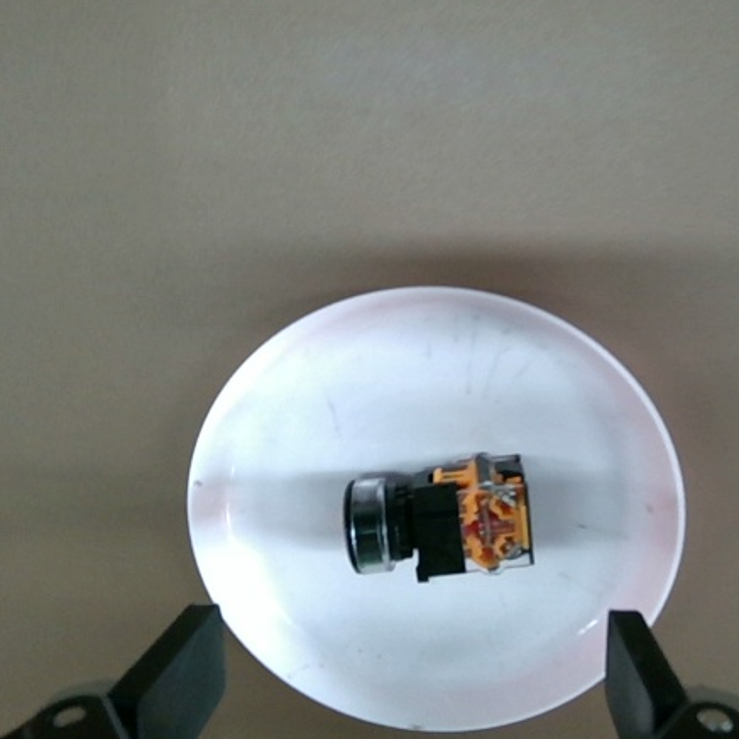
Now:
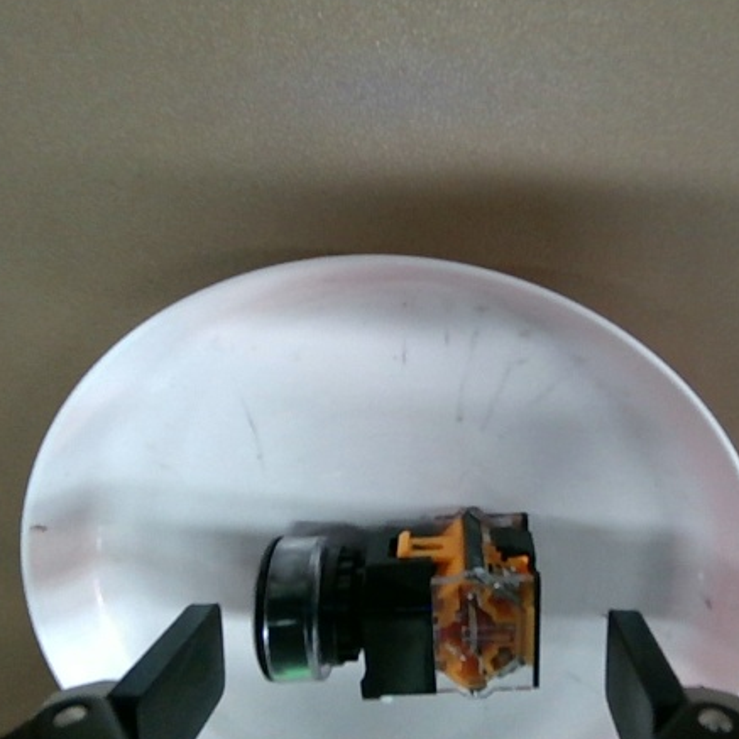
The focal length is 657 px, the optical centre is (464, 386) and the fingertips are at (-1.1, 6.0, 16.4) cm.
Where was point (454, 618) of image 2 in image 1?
[474, 517]
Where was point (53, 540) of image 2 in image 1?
[205, 491]
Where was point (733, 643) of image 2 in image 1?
[664, 533]
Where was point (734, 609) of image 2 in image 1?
[663, 508]
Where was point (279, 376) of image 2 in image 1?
[347, 372]
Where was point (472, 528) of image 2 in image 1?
[482, 464]
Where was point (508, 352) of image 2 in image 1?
[496, 345]
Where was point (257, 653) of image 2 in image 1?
[349, 555]
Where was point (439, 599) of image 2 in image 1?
[463, 504]
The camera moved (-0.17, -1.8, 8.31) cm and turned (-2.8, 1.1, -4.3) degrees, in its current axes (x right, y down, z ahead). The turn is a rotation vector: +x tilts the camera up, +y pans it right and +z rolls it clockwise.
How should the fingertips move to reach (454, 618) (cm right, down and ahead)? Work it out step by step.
Match in image 1: (474, 517)
Lens distortion: small
With the camera's turn undone = (474, 517) rotated by (2.8, -1.1, 4.3) degrees = (453, 484)
Shift in y = 484 - 618 = -134 px
Pixels from centre = 484 - 386 = 98 px
Depth = (focal length * move down - pixels from centre * move ahead) / shift = (657 * (-1.8) - 98 * 8.31) / (-134) = (-1182.6 - 814.38) / (-134) = -1996.98 / (-134) = 14.9 cm
Right of the camera = (x - centre x) * depth / focal length = (454 - 464) * 14.9 / 657 = -0.2 cm
Down from the camera = (y - centre y) * depth / focal length = (618 - 386) * 14.9 / 657 = 5.3 cm
From the fingertips = (right, down, depth) - fingertips = (-0.2, 5.3, 14.9) - (-1.1, 6.0, 16.4) = (0.9, -0.7, -1.5) cm
Between the fingers? yes
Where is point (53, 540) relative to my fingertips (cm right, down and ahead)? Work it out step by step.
Match in image 1: (205, 491)
Lens distortion: small
With the camera's turn undone = (205, 491) rotated by (2.8, -1.1, 4.3) degrees = (186, 439)
Shift in x = 186 - 53 = 133 px
Pixels from centre = 186 - 464 = -278 px
Depth = (focal length * move right - pixels from centre * move ahead) / shift = (657 * (-0.17) - (-278) * 8.31) / 133 = (-111.69 - (-2310.18)) / 133 = 2198.49 / 133 = 16.5 cm
Right of the camera ~ -10.5 cm
Down from the camera ~ 3.9 cm
From the fingertips = (right, down, depth) - fingertips = (-10.5, 3.9, 16.5) - (-1.1, 6.0, 16.4) = (-9.4, -2.1, 0.1) cm
Between the fingers? no
